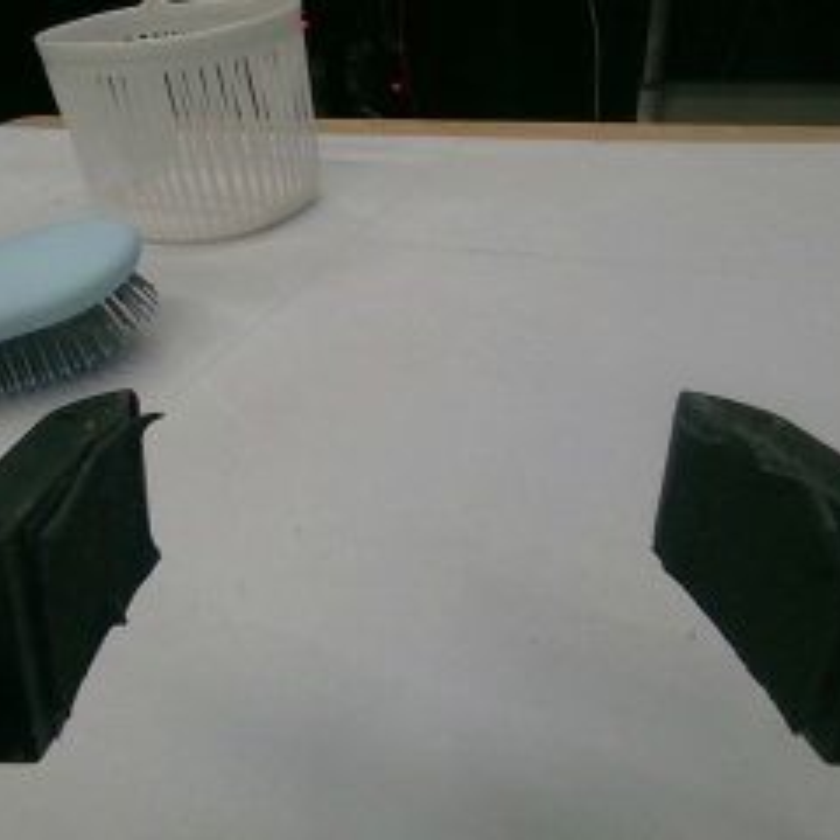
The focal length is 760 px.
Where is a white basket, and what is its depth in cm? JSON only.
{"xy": [180, 85], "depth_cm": 32.3}
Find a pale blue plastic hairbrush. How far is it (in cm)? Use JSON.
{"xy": [5, 316], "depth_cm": 24.8}
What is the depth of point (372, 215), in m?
0.38
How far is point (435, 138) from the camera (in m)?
0.46
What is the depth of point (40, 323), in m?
0.25
